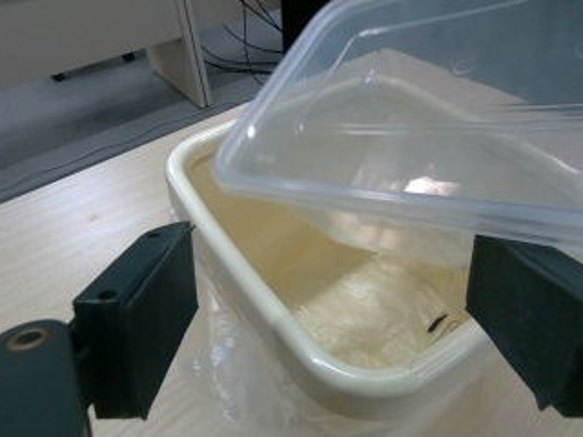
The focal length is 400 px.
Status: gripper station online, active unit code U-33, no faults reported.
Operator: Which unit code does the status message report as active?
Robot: The active unit code is U-33.
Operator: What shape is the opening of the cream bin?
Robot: Rectangular with rounded corners
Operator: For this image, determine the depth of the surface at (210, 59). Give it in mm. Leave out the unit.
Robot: 2201
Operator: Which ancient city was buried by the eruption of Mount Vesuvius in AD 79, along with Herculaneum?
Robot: Pompeii
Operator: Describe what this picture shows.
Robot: A dark gripper is near a cream-coloured bin with a plastic liner on a light wooden surface, with a clear plastic container over the bin's opening and a desk leg and cables in the background.
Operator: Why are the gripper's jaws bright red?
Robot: They aren't red; they're dark, nearly black.
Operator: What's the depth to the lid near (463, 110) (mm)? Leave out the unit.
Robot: 176
